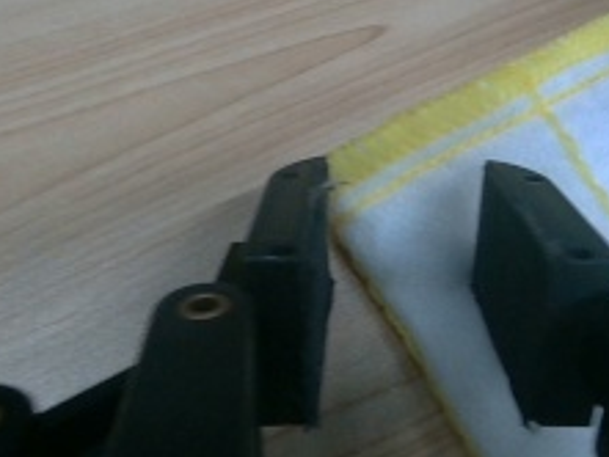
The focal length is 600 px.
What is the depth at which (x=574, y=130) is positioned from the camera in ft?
0.340

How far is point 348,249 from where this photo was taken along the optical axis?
9.9cm

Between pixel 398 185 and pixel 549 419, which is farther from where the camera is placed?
pixel 398 185

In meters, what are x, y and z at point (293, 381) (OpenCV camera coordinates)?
(-0.001, 0.020, 0.078)

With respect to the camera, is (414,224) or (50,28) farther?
(50,28)

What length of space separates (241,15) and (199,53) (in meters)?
0.015

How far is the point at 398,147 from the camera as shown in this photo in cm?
10.3

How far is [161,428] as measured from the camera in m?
0.054

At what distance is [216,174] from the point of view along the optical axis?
118 mm

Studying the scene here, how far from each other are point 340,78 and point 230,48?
0.025 metres

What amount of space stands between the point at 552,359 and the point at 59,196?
0.090 metres

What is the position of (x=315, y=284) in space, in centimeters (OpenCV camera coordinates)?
(0.2, 0.7, 8.0)

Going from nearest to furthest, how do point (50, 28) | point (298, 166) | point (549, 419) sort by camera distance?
point (549, 419) < point (298, 166) < point (50, 28)

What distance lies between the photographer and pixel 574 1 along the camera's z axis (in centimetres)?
14.3

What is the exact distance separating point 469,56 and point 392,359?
73 millimetres

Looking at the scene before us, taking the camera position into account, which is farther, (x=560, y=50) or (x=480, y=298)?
(x=560, y=50)

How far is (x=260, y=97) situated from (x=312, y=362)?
6.5 centimetres

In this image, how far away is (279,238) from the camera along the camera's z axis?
7.5 centimetres

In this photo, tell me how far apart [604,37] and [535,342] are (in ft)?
0.251

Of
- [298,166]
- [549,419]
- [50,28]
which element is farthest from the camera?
[50,28]

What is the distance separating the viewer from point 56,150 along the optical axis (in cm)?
11.8

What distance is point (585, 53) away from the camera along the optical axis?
114 millimetres

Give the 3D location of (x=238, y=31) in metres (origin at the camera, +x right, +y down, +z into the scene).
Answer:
(-0.015, -0.045, 0.134)
